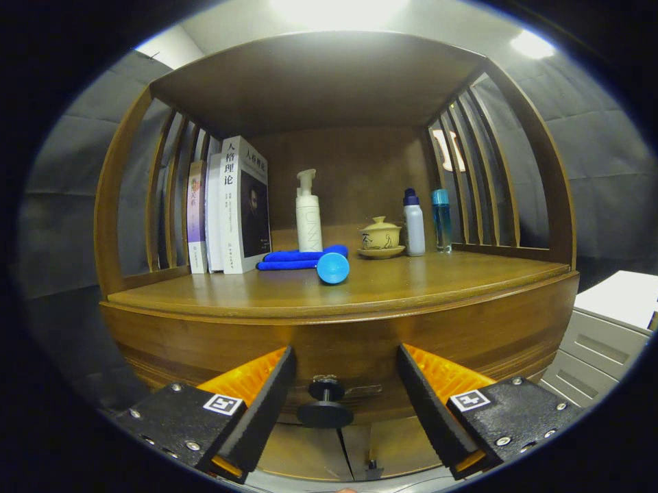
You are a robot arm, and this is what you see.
1. What distance is point (271, 248) from the camera at? Tell me briefly.
Along the camera's viewing axis, point (271, 248) is 19.9 in out.
2. Distance of point (498, 179) from the lens? Use a full sentence.
The estimated depth of point (498, 179) from the camera is 10.2 in.
3. So how far away from us is point (310, 278) in this picture? Use a full sentence.
The estimated depth of point (310, 278) from the camera is 10.4 in.
4. Let me check the distance from point (457, 322) to point (358, 323). Tell me briefly.
The 3D distance between point (457, 322) and point (358, 323) comes to 2.9 in.
5. What's the camera depth reading for point (457, 322)? Tell me briefly.
The depth at point (457, 322) is 5.3 in.
6. Estimate how far from the lens point (384, 356) is. Use a full sentence.
From the viewpoint of this photo, point (384, 356) is 5.4 in away.
7. distance from point (310, 278) to point (384, 356)? Use a full sentence.
In the real scene, point (310, 278) and point (384, 356) are separated by 5.8 in, point to point.
8. Between point (271, 248) and point (498, 179), how far is it? Tell me briefly.
The distance of point (498, 179) from point (271, 248) is about 18.9 in.
